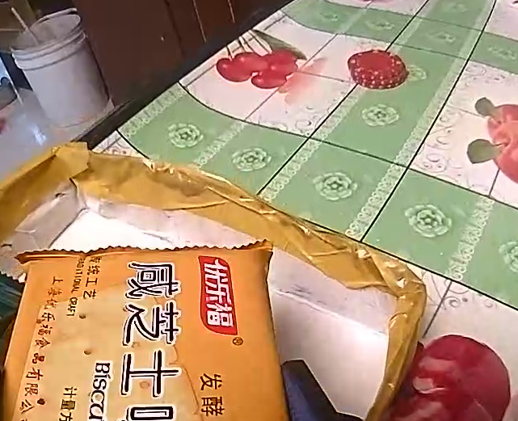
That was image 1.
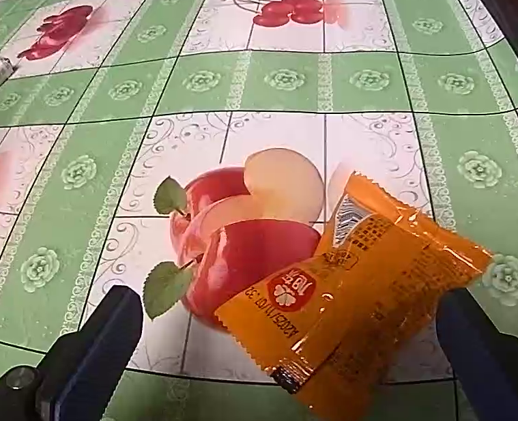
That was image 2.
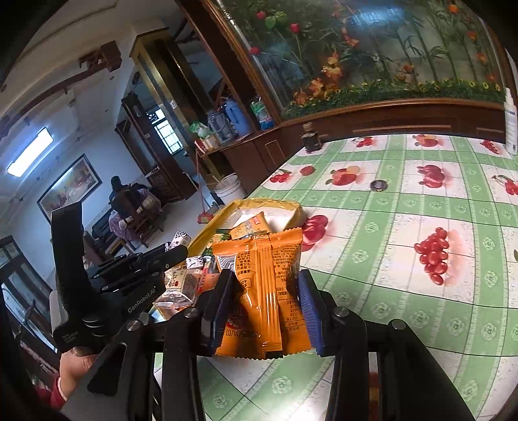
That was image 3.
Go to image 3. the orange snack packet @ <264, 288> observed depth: 109 mm
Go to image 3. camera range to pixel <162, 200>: 4119 mm
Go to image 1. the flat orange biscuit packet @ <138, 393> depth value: 103 mm
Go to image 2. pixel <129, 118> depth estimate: 229 mm
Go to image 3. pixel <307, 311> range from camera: 87 mm
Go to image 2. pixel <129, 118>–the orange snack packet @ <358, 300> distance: 167 mm
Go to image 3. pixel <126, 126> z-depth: 3437 mm
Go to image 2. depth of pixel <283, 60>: 244 mm
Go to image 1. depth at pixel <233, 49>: 351 mm
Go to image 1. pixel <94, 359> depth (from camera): 108 mm
